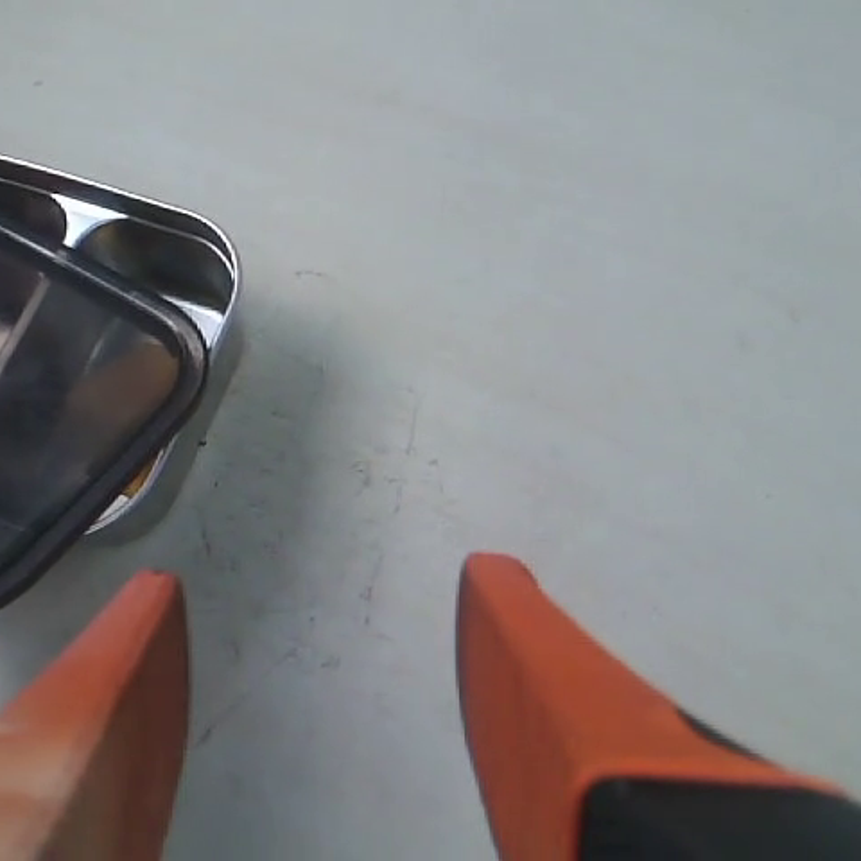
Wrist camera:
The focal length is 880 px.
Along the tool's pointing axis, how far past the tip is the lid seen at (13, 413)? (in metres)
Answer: 0.212 metres
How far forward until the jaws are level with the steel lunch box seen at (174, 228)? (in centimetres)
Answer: 28.5 centimetres
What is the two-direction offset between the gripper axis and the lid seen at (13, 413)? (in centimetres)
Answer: 11.4 centimetres to the left, 5.1 centimetres down
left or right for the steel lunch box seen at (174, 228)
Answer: left
